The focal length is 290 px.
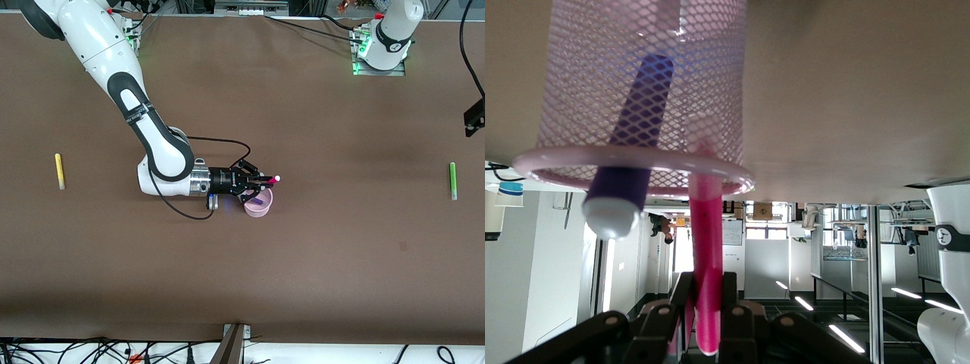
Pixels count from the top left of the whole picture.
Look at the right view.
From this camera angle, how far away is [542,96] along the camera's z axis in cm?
25.4

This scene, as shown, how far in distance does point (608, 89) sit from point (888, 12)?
142 mm

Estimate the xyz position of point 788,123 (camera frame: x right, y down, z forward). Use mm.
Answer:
(62, -63, 306)

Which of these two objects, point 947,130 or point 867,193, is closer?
point 947,130

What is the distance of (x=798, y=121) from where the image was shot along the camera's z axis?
0.303 metres

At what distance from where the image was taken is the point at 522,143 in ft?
1.327

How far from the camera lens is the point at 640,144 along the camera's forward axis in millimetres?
96

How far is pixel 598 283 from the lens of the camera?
3.841 ft

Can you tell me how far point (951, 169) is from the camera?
528mm

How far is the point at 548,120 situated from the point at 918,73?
0.744ft

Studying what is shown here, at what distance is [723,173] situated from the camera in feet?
0.349

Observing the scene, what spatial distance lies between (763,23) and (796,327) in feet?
0.482

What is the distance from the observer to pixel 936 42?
170 mm

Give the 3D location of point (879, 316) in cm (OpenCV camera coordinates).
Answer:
(59.2, 52.7, 114.7)

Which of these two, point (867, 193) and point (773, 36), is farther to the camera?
point (867, 193)

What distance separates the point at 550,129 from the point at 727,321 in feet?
0.310

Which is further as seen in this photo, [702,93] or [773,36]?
[773,36]
